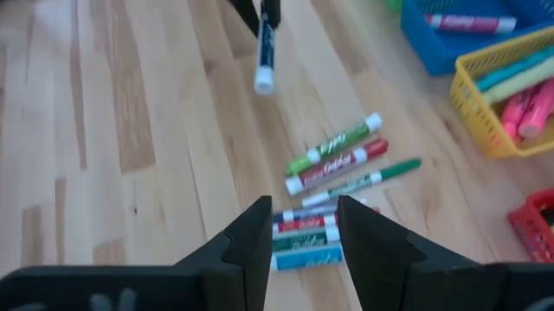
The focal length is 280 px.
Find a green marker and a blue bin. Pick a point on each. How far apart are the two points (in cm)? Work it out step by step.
Green marker: pixel (352, 135), depth ≈ 31.4 cm
Blue bin: pixel (439, 46), depth ≈ 29.6 cm
Offset in the image plane ≈ 12.8 cm
Depth offset = 31.4 − 29.6 = 1.8 cm
Total distance = √(offset in the image plane² + depth offset²) = √(12.8² + 1.8²) = 12.9 cm
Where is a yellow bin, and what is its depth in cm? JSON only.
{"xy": [478, 63], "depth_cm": 29.6}
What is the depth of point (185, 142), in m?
0.352
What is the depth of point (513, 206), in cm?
28.5
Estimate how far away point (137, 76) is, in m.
0.397
